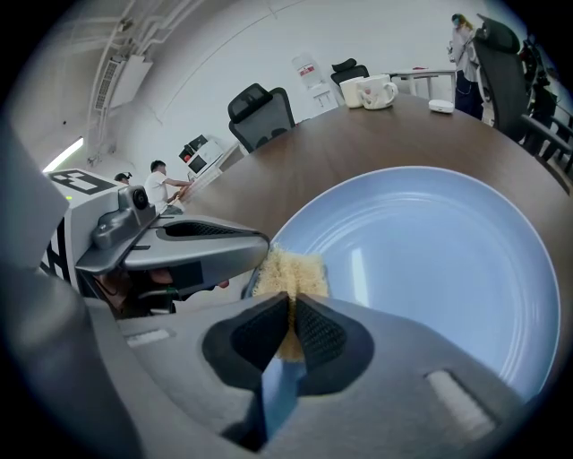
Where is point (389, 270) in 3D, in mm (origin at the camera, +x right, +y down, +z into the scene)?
(82, 36, 93)

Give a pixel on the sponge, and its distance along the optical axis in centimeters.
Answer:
(289, 272), 12.0 centimeters

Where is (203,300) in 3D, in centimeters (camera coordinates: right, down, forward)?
(-14.1, 12.5, 18.7)

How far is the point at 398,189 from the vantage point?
112 millimetres

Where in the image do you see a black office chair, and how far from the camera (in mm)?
[262, 116], 893 mm

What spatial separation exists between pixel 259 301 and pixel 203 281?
0.041m

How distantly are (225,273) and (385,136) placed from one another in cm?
32.0

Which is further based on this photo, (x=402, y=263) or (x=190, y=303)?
(x=190, y=303)

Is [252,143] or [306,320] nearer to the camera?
[306,320]

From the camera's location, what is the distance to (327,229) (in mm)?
138

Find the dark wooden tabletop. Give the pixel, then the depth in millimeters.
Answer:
(358, 144), 219 millimeters

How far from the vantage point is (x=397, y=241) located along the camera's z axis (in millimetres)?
101

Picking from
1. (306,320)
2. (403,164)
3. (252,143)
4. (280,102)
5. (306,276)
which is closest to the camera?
(306,320)

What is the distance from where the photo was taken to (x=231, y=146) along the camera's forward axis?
79.17 inches

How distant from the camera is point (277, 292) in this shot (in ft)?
0.346

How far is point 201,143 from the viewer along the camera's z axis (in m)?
1.922

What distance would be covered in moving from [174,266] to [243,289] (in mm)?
113

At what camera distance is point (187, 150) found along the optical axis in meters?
1.666

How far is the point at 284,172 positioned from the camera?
290 mm

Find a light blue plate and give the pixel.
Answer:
[431, 261]

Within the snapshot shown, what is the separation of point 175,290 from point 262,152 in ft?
1.760
